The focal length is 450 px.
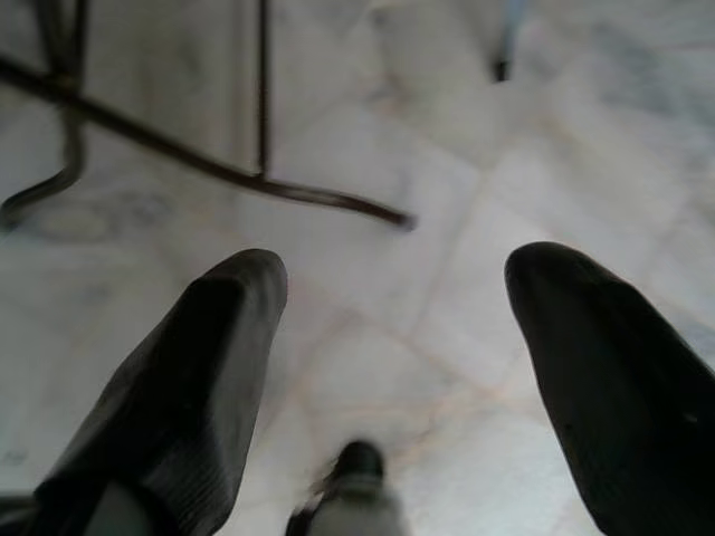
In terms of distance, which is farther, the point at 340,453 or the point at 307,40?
the point at 307,40

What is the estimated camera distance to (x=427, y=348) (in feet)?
2.119

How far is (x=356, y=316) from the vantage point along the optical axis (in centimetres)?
65.9

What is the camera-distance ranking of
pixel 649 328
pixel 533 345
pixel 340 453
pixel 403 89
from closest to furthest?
pixel 649 328
pixel 533 345
pixel 340 453
pixel 403 89

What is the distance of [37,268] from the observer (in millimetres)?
784

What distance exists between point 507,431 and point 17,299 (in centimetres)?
83.1

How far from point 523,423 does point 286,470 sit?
0.330 meters

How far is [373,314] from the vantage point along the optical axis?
65.9cm

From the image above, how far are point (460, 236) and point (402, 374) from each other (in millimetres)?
226

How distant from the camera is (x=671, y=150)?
0.766 meters

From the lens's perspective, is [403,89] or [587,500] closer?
[587,500]

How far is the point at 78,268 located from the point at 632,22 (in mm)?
1069

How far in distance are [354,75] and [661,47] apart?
548mm

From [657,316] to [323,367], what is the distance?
598 mm

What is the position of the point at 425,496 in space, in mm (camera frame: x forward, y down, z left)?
(600, 311, -92)

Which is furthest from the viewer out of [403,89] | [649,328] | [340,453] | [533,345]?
[403,89]

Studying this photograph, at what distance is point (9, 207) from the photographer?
73.6cm

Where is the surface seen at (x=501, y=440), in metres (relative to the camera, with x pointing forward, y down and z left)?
(0.614, 0.242, -0.198)

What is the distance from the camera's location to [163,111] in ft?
2.575

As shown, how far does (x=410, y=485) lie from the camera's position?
0.603m

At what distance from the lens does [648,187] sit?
75.3cm

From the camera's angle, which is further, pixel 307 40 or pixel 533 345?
pixel 307 40

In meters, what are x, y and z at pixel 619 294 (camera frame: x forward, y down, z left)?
(0.072, 0.005, -0.042)
